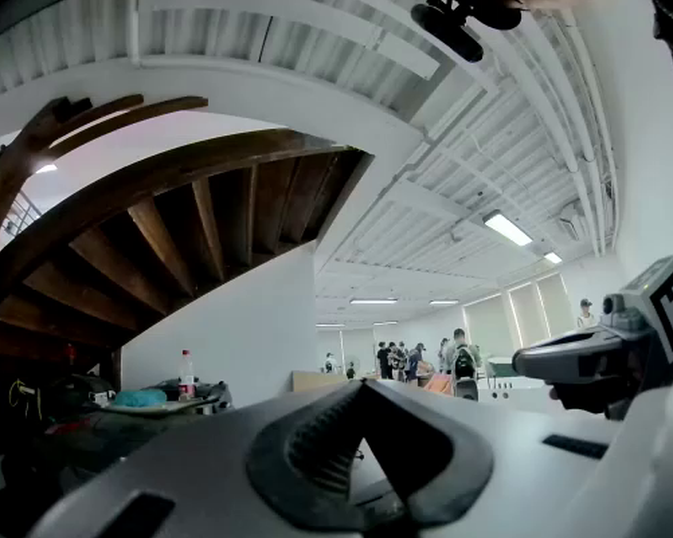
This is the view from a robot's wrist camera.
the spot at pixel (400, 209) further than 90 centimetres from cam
Yes
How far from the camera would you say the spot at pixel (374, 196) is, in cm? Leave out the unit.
153.4
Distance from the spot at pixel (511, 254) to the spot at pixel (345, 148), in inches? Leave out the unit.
158.8
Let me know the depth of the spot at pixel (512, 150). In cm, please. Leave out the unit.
124.0
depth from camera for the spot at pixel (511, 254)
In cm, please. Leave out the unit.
321.0
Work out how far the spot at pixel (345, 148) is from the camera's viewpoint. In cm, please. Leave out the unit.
111.3
